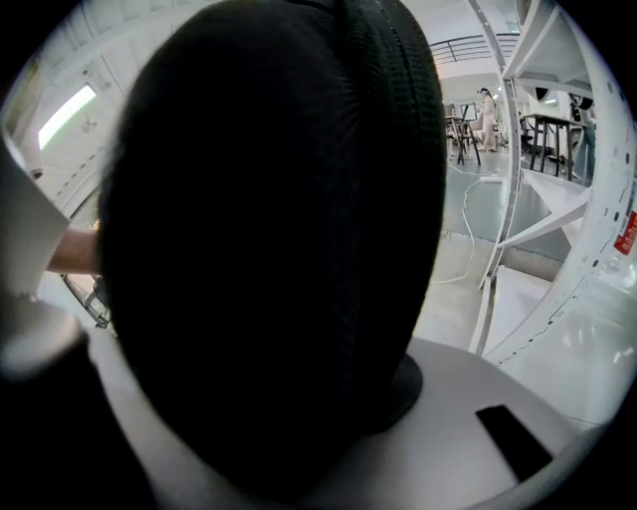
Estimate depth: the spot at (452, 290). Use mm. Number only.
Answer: 685
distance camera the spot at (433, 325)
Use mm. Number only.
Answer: 603
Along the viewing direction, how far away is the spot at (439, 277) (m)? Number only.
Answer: 0.789
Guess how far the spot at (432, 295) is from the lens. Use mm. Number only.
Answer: 730
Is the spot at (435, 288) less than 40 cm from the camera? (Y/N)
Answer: N
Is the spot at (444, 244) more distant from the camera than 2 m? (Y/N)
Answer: N
